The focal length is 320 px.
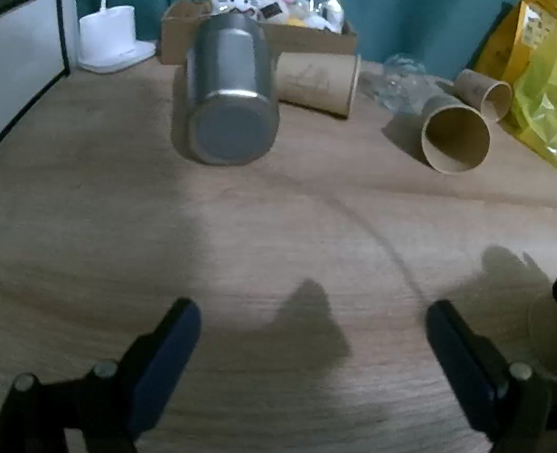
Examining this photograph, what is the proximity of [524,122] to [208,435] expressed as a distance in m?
0.531

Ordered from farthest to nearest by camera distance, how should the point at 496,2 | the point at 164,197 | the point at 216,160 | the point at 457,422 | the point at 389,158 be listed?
the point at 496,2
the point at 389,158
the point at 216,160
the point at 164,197
the point at 457,422

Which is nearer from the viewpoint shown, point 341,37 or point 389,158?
point 389,158

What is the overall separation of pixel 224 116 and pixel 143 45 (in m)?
0.315

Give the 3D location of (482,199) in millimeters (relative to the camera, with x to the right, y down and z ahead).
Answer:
(197, -26, 267)

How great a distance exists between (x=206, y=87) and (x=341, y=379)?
198 millimetres

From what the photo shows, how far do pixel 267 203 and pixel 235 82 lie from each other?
0.088 m

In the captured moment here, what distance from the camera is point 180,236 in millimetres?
198

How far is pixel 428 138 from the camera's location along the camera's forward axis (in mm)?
314

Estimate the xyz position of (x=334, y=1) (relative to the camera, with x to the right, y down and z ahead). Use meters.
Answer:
(0.072, -0.325, 0.377)

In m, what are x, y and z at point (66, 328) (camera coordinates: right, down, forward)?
(-0.119, 0.056, 0.145)

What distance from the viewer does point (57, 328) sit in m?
0.143

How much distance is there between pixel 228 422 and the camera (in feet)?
0.423

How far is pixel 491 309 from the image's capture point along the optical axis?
0.184 meters

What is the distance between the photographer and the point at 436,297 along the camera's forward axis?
188 millimetres

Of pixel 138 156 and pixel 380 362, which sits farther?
pixel 138 156

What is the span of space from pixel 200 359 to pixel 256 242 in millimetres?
82

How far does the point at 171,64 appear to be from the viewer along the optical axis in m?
0.376

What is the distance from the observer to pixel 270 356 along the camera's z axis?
0.155 m

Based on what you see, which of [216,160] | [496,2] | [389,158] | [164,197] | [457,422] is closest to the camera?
[457,422]

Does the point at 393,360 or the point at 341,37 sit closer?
the point at 393,360

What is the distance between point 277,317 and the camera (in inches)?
6.67

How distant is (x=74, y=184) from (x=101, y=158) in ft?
0.115
